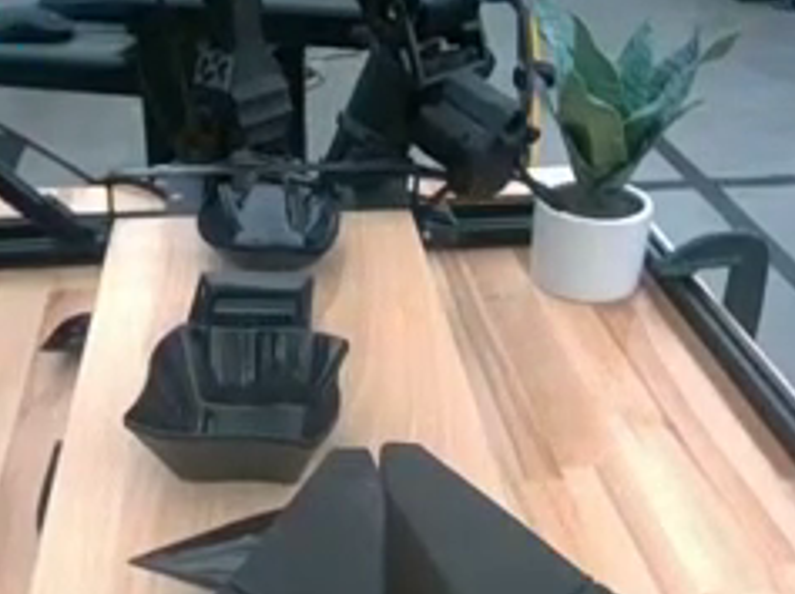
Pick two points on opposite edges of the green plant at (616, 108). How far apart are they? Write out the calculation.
Real span ≈ 14.9 cm
Edge pixels: (594, 215), (632, 34)
Span in pixels = √((632 - 594)² + (215 - 34)²) = 185 px
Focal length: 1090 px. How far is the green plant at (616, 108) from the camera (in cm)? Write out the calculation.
Distance = focal length · real span / span in pixels = 1090 · 14.9 / 185 = 87.8 cm
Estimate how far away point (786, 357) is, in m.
2.388
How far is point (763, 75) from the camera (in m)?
4.069
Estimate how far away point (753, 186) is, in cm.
318.7
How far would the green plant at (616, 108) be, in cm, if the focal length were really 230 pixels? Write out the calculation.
Distance = focal length · real span / span in pixels = 230 · 14.9 / 185 = 18.5 cm
